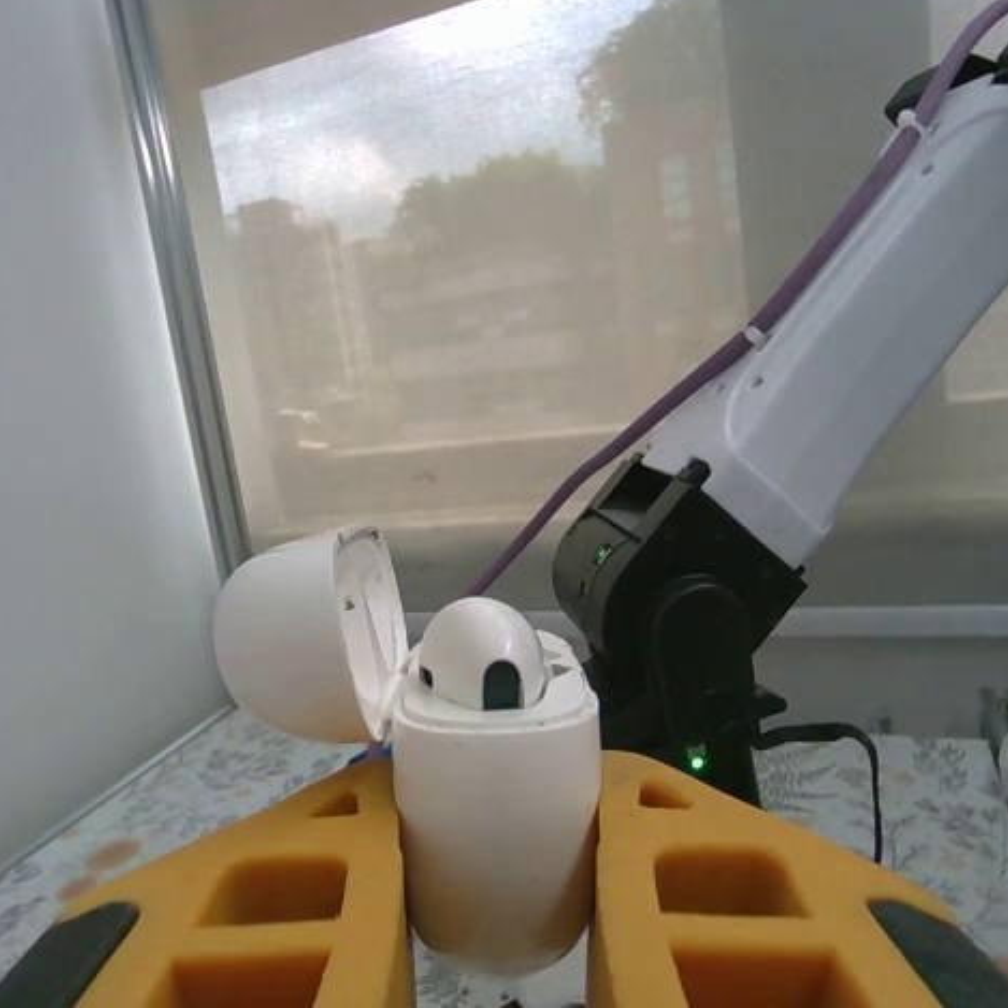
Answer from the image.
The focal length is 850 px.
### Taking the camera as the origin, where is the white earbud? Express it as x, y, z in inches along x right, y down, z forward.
(0.0, 0.6, 3.1)

